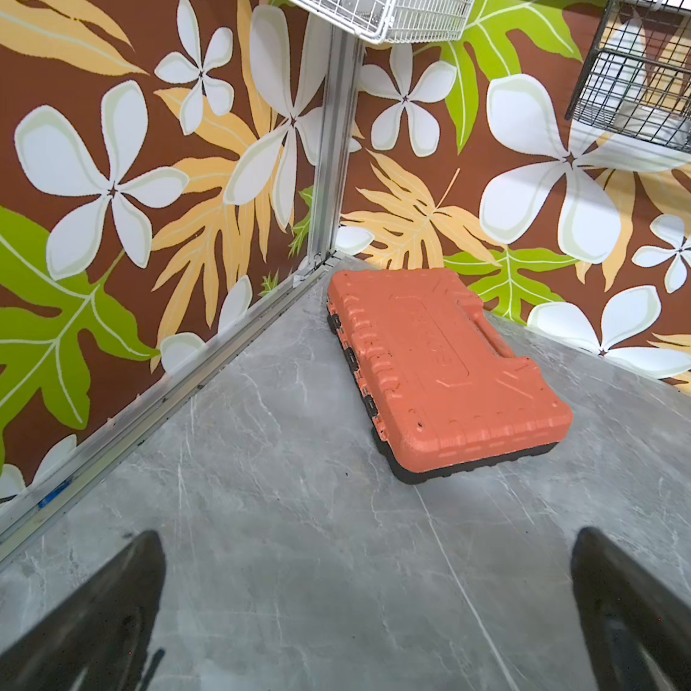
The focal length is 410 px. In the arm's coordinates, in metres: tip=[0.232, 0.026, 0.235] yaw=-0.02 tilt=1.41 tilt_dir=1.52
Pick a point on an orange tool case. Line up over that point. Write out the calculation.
Orange tool case: pixel (464, 409)
Going straight down, the gripper lands: below the image
Offset right in the image ≈ 0.133 m
Offset up in the image ≈ 0.219 m
Image right, in the arm's axes = (cos(yaw), sin(yaw)) = (cos(-0.02), sin(-0.02)) = (1.000, -0.020)
Image up, in the arm's axes = (-sin(yaw), cos(yaw)) = (0.020, 1.000)
Move = offset right × image right + offset up × image up = 0.133 × (1.000, -0.020) + 0.219 × (0.020, 1.000) = (0.137, 0.216) m
New position = tip + move = (0.232, 0.026) + (0.137, 0.216) = (0.369, 0.242) m
Distance to move = √(0.137² + 0.216²) = 0.256 m
Lined up before moving (within 0.02 m)? 0.256 ≥ 0.02, so no
